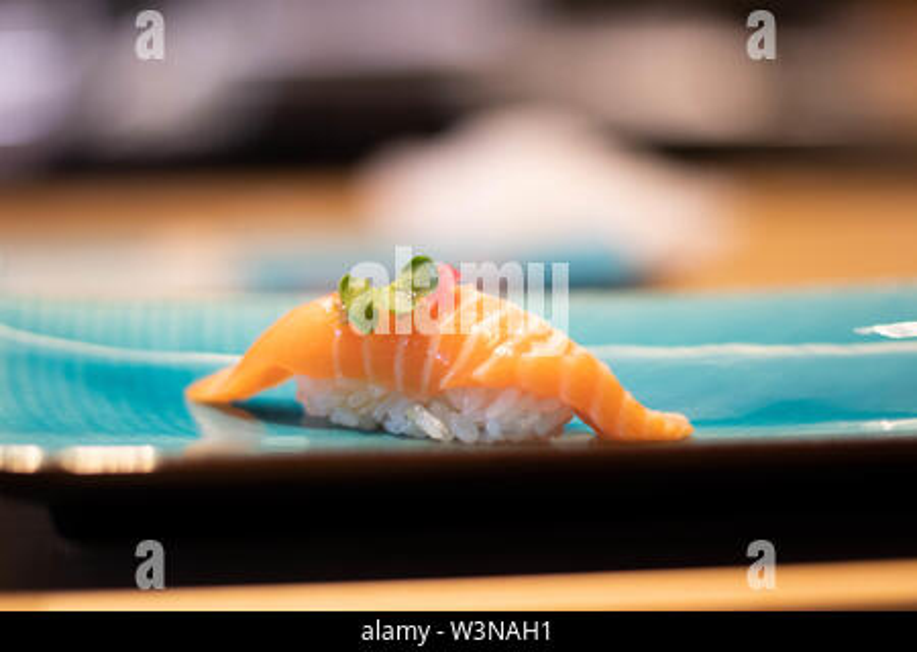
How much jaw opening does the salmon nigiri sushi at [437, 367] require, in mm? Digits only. 29
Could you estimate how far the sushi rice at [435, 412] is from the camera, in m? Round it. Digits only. 0.23
